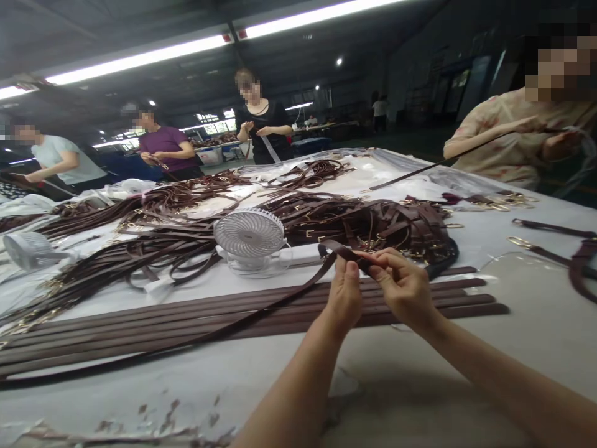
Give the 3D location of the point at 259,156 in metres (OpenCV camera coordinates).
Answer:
(-0.378, -0.852, 1.843)

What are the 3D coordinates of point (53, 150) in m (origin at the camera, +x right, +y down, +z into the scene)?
(-2.382, -0.952, 1.812)

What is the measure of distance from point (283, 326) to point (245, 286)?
170 mm

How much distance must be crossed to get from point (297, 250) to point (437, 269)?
31.6 centimetres

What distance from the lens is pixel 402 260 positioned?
27.7cm

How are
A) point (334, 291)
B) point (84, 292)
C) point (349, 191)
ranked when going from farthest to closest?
point (349, 191) → point (84, 292) → point (334, 291)

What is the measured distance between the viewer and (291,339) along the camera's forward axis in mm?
332

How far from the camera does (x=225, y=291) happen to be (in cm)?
47.7

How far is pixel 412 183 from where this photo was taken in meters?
0.86

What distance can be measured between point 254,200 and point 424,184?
77.6 centimetres

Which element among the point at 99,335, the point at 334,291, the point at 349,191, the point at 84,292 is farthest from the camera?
the point at 349,191

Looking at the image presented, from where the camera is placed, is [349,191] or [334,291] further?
[349,191]

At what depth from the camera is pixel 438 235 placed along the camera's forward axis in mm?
469

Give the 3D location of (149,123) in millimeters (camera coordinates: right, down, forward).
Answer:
(-1243, -1115, 1582)

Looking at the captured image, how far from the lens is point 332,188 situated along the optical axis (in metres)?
0.97

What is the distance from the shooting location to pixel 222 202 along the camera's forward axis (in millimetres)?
1072

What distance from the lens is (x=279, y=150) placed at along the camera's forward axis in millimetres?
1813

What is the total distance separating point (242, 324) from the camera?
369 mm

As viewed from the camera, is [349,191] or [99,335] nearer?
[99,335]

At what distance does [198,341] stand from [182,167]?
7.134ft

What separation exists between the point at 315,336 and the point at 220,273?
359mm

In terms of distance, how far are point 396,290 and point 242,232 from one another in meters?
0.33

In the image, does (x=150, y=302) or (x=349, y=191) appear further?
(x=349, y=191)
